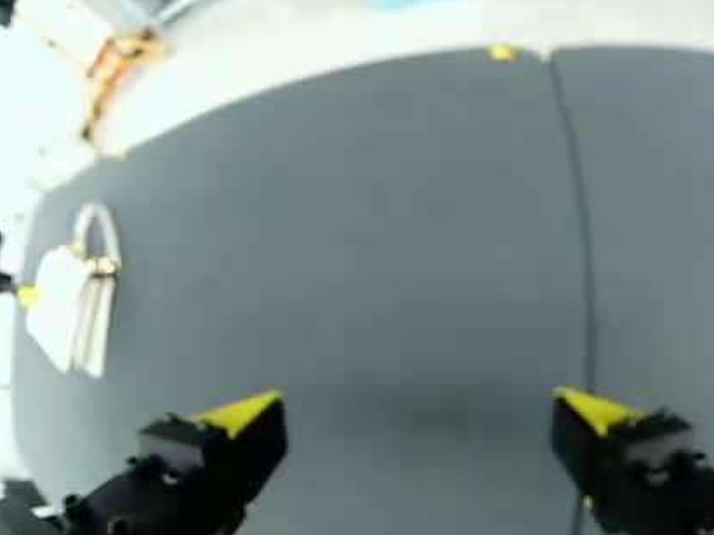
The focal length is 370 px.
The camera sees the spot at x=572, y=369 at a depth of 7.6 inches.
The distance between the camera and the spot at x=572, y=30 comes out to 41.4 inches.
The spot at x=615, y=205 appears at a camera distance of 8.1 inches.
